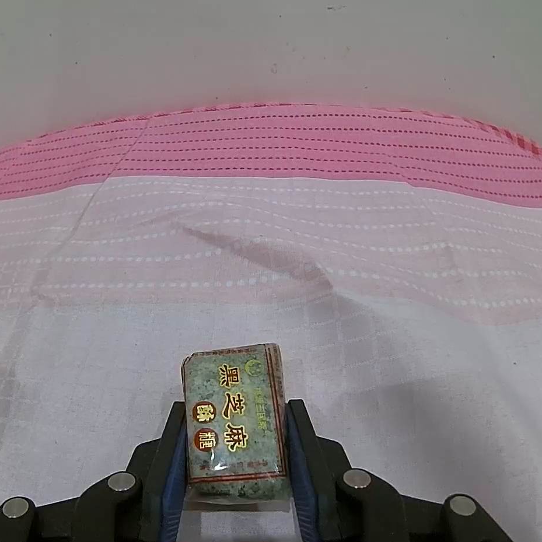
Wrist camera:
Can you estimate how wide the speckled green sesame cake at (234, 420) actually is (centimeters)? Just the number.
2.9
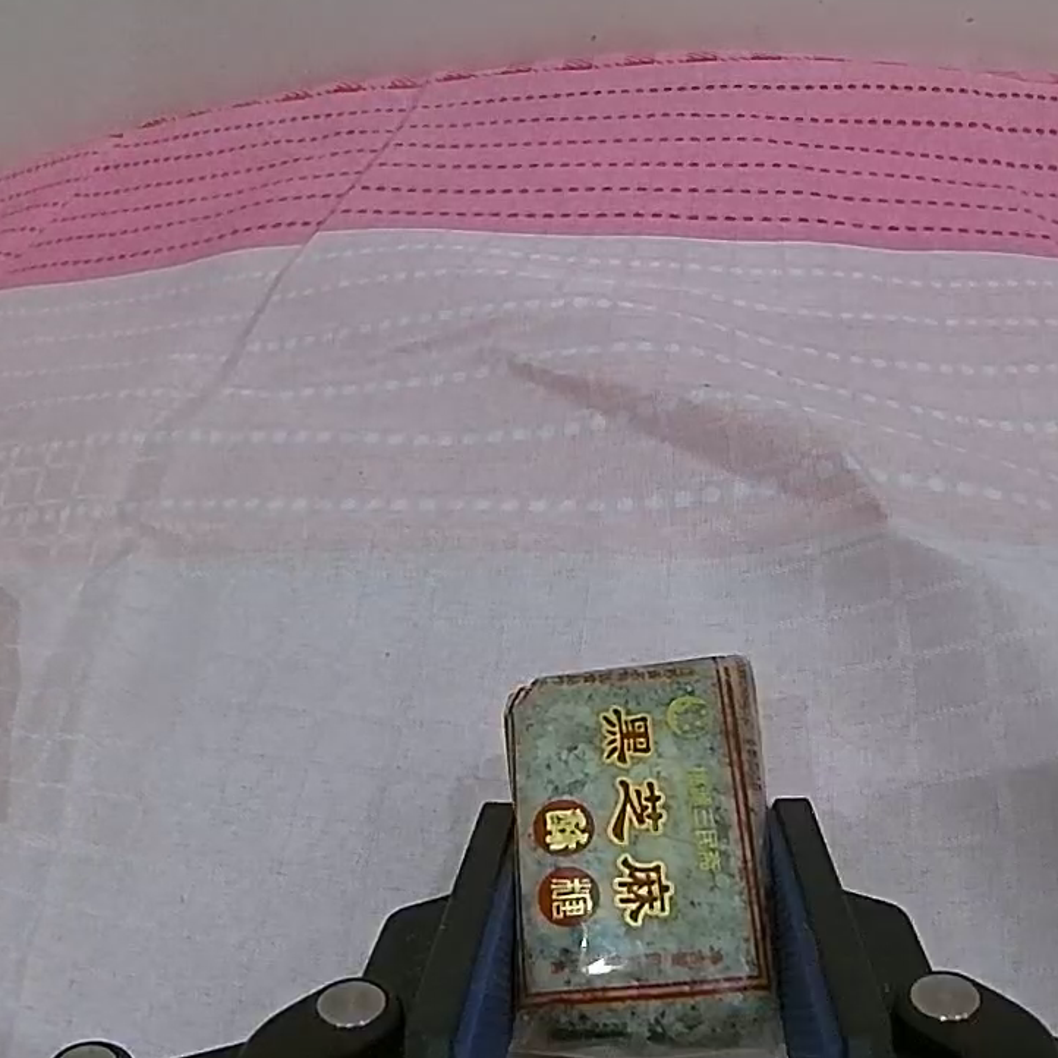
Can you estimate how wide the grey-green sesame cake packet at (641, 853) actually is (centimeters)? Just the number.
2.8
